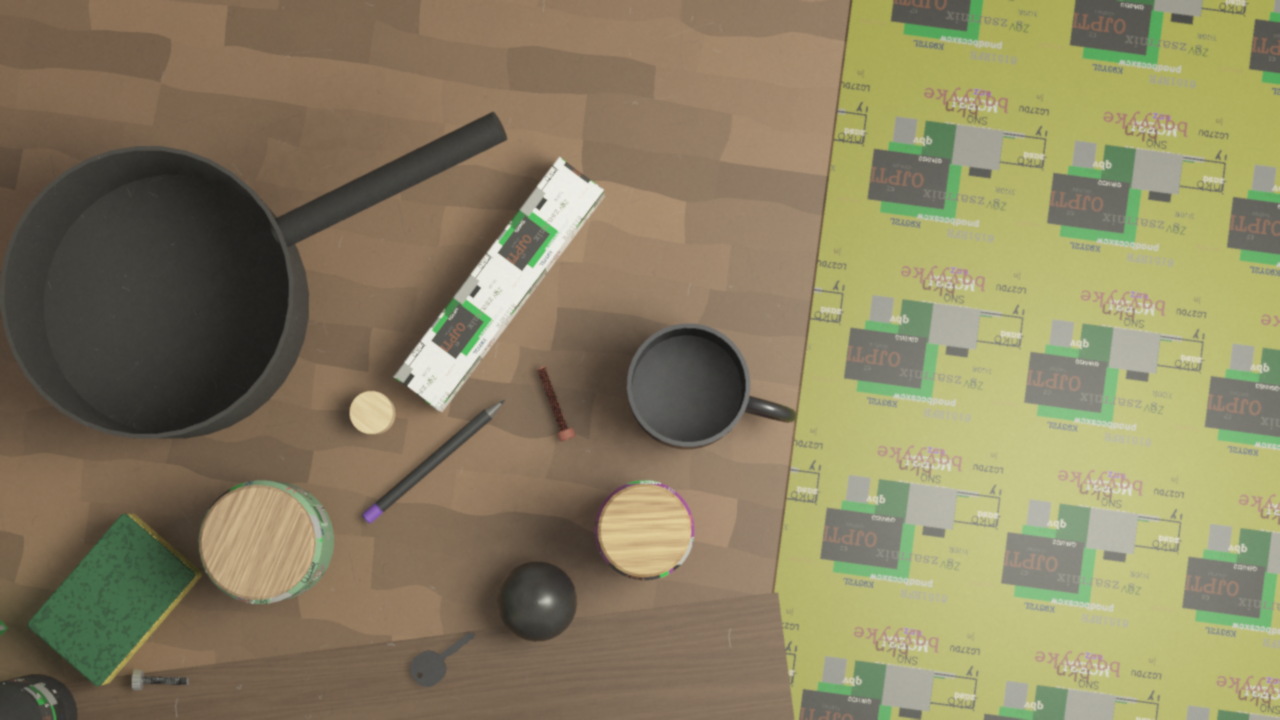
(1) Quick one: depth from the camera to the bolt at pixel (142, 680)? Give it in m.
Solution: 1.99 metres
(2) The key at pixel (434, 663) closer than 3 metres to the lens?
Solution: yes
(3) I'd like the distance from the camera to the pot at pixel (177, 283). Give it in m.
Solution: 2.01 metres
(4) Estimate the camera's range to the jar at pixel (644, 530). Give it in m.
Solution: 1.87 metres
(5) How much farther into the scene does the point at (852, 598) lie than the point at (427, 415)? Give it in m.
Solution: 0.93 metres
